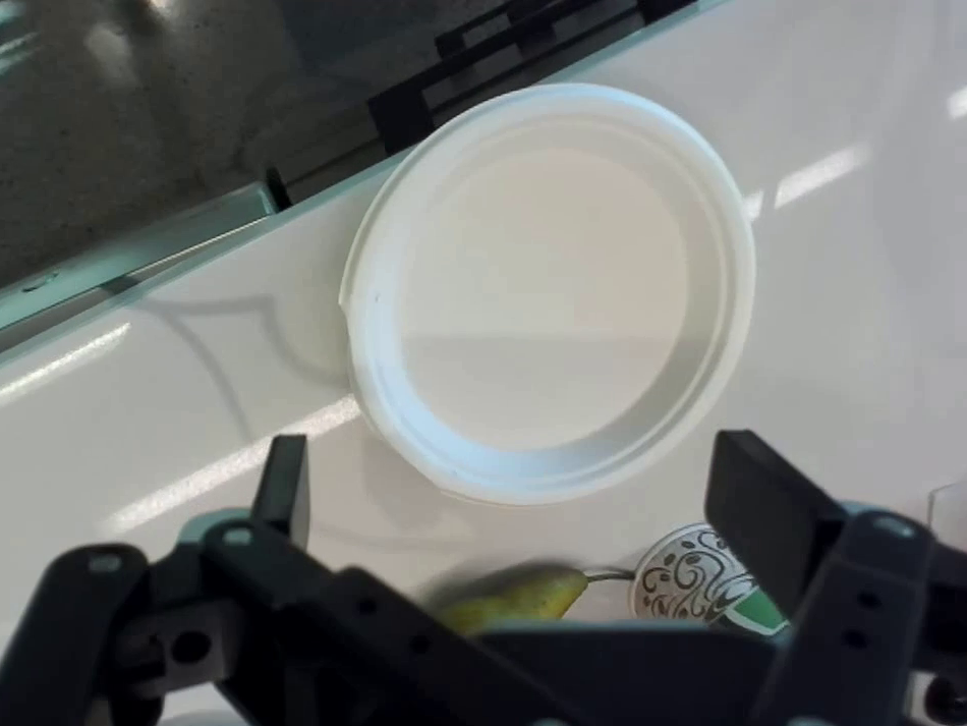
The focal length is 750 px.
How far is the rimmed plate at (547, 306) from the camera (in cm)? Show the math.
Physical span ≈ 21.7 cm
Edges: (400, 454), (698, 133)
Apparent span = √((698 - 400)² + (454 - 133)²) = 438 px
Distance = focal length · physical span / apparent span = 750 · 21.7 / 438 = 37.2 cm
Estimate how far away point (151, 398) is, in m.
0.390
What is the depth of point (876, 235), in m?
0.411
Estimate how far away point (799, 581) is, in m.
0.128
